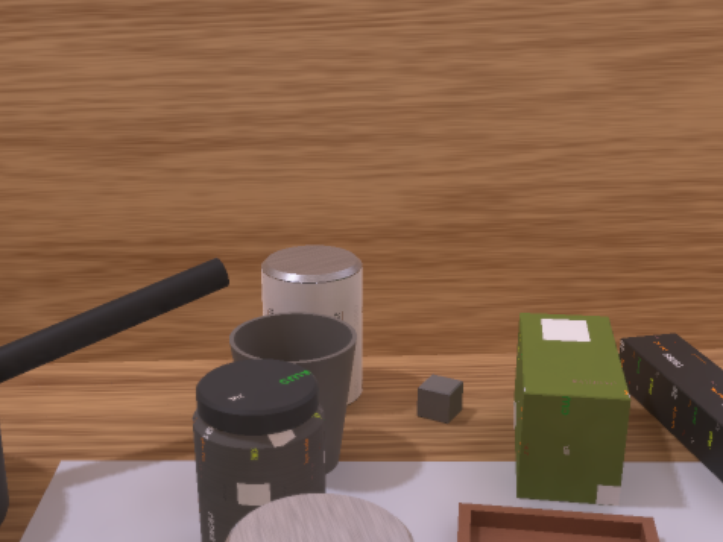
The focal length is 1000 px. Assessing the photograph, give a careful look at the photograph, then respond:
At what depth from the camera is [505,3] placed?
2.986ft

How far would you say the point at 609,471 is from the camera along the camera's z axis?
61.5 cm

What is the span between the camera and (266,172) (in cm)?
94.9

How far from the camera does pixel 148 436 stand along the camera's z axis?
703mm

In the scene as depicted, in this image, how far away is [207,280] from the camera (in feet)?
2.209

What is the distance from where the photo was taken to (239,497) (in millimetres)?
524

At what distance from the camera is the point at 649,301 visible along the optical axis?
1.016 meters

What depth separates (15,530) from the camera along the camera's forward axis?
592 mm

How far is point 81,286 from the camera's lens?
3.203 ft
